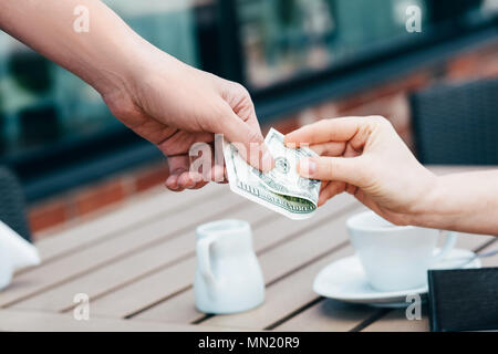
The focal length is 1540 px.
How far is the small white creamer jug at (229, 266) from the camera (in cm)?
124.8
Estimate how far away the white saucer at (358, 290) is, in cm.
125.7
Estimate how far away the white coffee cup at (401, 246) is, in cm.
121.9
